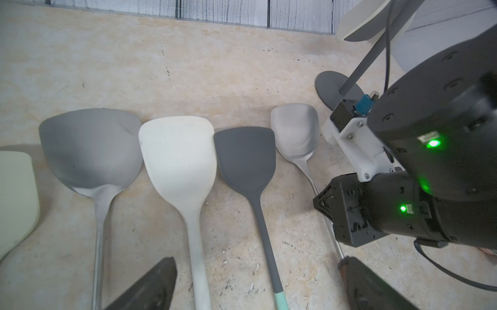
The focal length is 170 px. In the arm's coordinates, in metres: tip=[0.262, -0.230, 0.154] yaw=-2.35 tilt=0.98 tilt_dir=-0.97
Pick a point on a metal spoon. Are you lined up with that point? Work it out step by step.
Metal spoon: pixel (294, 117)
Going straight down, the gripper lands at: (223, 262)
Gap right in the image: about 0.098 m
Gap up in the image: about 0.207 m
Image right, in the arm's axes = (cos(yaw), sin(yaw)) = (cos(-2.35), sin(-2.35)) = (-0.703, -0.711)
Image up, in the arm's axes = (-sin(yaw), cos(yaw)) = (0.711, -0.703)
Move = gap right * image right + gap up * image up = 0.098 * (-0.703, -0.711) + 0.207 * (0.711, -0.703) = (0.078, -0.215) m
Goal = tip + move = (0.262, -0.230) + (0.078, -0.215) = (0.340, -0.445) m
Distance to move = sqrt(0.078^2 + (-0.215)^2) = 0.229 m
Lined up (within 0.02 m)? 0.229 >= 0.02, so no
